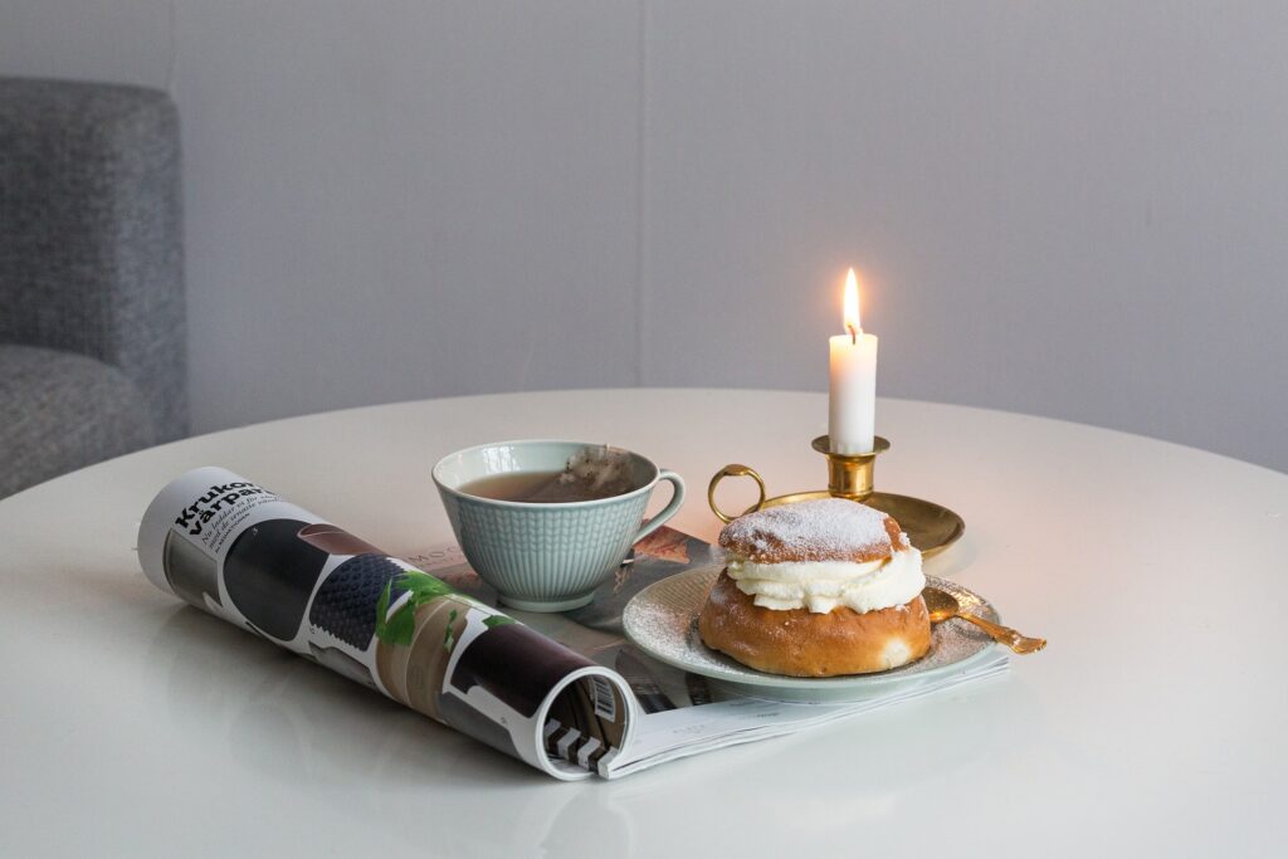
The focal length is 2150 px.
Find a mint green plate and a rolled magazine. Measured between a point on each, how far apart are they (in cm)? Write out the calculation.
Mint green plate: at (687, 650), depth: about 90.8 cm
Rolled magazine: at (467, 635), depth: about 86.2 cm
Gap in the image plane: about 9.0 cm
Depth gap = 90.8 - 86.2 = 4.6 cm
Distance = sqrt(gap in the image plane^2 + depth gap^2) = sqrt(9.0^2 + 4.6^2) = 10.1 cm
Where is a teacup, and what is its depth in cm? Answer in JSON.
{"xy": [546, 530], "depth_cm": 96.0}
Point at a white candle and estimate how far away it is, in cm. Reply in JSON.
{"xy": [853, 381], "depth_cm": 110.9}
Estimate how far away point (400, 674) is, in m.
0.872
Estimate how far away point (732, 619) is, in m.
0.899
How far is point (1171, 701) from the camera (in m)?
0.908
